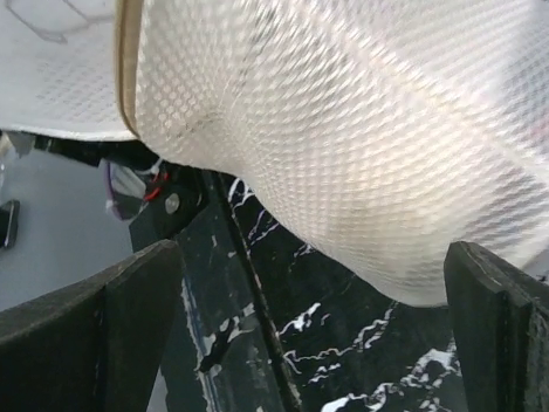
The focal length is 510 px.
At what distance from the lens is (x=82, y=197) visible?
25.32 inches

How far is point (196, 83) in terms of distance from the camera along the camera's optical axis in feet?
0.56

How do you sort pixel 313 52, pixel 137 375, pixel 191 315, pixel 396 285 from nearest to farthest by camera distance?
pixel 137 375 → pixel 313 52 → pixel 396 285 → pixel 191 315

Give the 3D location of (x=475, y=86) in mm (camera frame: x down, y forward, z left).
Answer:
(-41, 166, -69)

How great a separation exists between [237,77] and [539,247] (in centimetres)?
12.7

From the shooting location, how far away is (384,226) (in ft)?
0.63

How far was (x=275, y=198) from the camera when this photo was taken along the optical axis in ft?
0.69

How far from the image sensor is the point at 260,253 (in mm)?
411

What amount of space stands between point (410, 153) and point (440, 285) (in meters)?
0.06

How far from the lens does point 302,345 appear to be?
0.36m

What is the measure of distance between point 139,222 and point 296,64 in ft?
1.35

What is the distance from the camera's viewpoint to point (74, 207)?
2.137ft

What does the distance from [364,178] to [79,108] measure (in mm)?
107

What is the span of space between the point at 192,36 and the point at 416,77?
7.2 cm

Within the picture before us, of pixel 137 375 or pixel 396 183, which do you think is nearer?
pixel 137 375

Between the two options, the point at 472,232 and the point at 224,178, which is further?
the point at 224,178

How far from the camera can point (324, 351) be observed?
34.5cm

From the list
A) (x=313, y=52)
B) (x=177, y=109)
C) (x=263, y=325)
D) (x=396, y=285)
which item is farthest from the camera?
(x=263, y=325)

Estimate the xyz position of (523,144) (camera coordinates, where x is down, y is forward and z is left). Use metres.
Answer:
(-0.022, 0.172, -0.090)

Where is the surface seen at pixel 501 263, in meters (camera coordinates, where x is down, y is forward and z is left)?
(0.014, 0.114, -0.053)

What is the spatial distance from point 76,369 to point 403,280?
0.485 feet

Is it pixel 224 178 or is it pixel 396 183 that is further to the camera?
pixel 224 178

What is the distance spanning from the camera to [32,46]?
172mm
